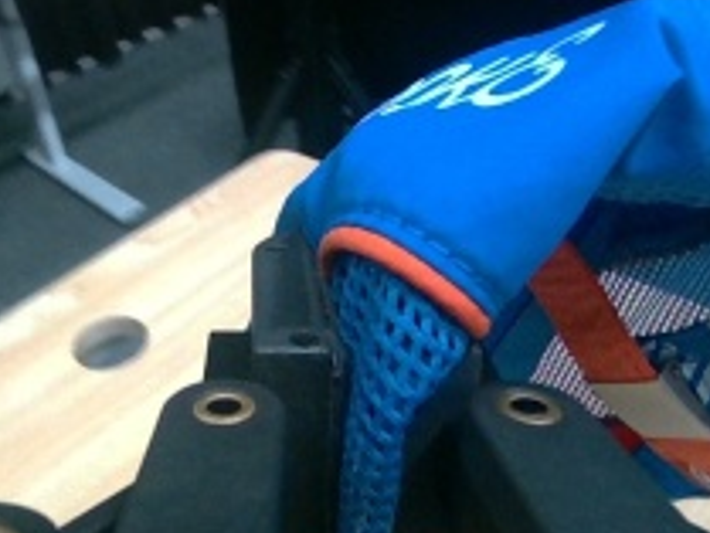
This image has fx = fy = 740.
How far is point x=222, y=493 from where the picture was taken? Point x=222, y=493 sits about 6.0 centimeters away.
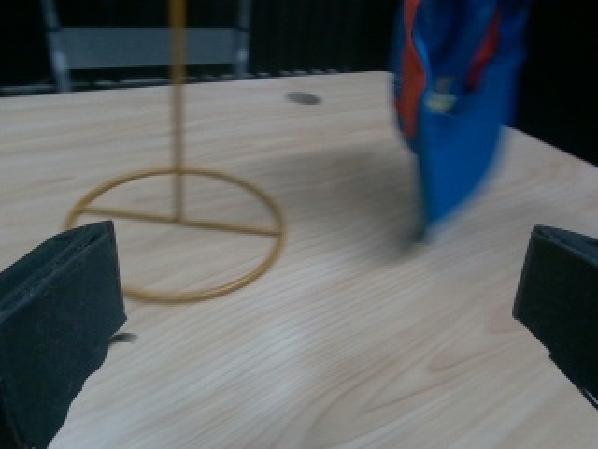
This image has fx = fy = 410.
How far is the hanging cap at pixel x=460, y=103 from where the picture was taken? The hanging cap at pixel x=460, y=103 sits about 29.7 centimeters away.
